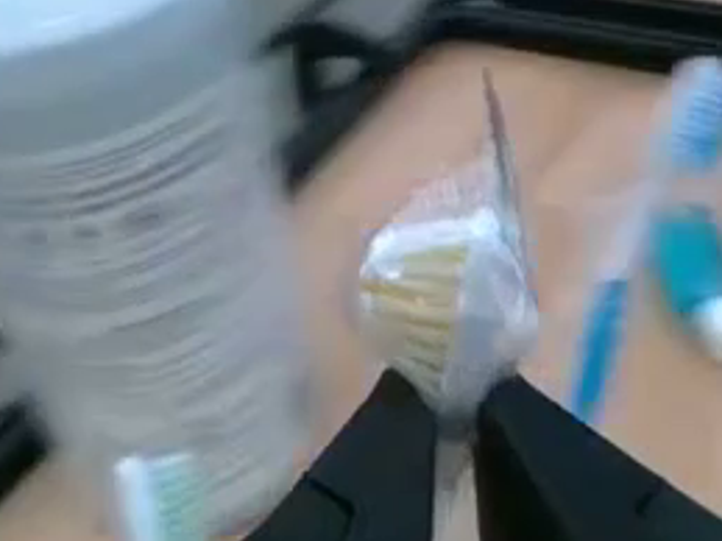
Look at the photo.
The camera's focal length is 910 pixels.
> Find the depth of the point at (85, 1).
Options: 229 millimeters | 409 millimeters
229 millimeters
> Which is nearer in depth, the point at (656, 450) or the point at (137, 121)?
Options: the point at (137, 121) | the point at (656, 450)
the point at (137, 121)
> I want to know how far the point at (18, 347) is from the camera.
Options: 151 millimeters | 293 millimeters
293 millimeters
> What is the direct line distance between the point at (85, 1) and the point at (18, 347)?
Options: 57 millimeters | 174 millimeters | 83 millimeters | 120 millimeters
120 millimeters
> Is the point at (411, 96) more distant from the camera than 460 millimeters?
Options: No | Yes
Yes
